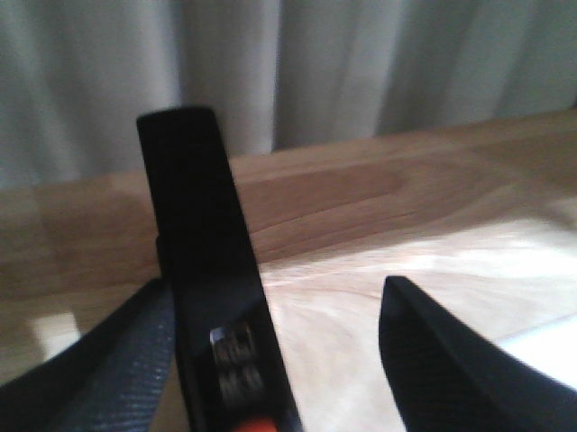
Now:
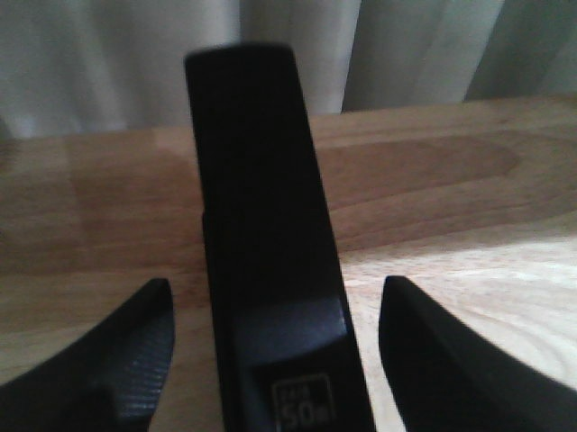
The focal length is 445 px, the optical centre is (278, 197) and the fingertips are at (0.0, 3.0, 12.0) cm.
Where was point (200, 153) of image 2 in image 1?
[153, 192]
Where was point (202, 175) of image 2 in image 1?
[155, 208]
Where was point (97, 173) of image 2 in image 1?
[64, 215]
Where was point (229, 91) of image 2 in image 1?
[172, 143]
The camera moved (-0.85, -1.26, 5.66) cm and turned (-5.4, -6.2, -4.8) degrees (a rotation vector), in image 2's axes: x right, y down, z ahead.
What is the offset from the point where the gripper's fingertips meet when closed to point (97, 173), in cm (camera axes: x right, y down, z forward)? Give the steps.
In image 1: (64, 215)
Lens distortion: small
With the camera's turn undone = (64, 215) rotated by (5.4, 6.2, 4.8) degrees = (121, 158)
Disparity in x = 121 − 97 = 24 px
Pixels from centre = 121 − 278 = -157 px
Depth = (focal length × move right − pixels from centre × move ahead) / disparity = (445 × (-0.85) − (-157) × 5.66) / 24 = (-378.25 − (-888.62)) / 24 = 510.37 / 24 = 21.3 cm
Right of the camera = (x − centre x) × depth / focal length = (97 − 278) × 21.3 / 445 = -8.7 cm
Down from the camera = (y − centre y) × depth / focal length = (173 − 197) × 21.3 / 445 = -1.1 cm
Offset = (right, down, depth) − fingertips = (-8.7, -1.1, 21.3) − (0.0, 3.0, 12.0) = (-8.7, -4.1, 9.3) cm
Would closing now pinch that exact spot? no
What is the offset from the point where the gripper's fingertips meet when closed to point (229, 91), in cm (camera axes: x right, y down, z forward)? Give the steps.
In image 1: (172, 143)
Lens distortion: small
With the camera's turn undone = (172, 143) rotated by (5.4, 6.2, 4.8) degrees = (227, 95)
Disparity in y = 95 − 91 = 4 px, too small to triangulate
Depth by eye ≈ 13.6 cm
Right of the camera = (x − centre x) × depth / focal length = (229 − 278) × 13.6 / 445 = -1.5 cm
Down from the camera = (y − centre y) × depth / focal length = (91 − 197) × 13.6 / 445 = -3.2 cm
Offset = (right, down, depth) − fingertips = (-1.5, -3.2, 13.6) − (0.0, 3.0, 12.0) = (-1.5, -6.2, 1.6) cm
Would closing now pinch that exact spot? no
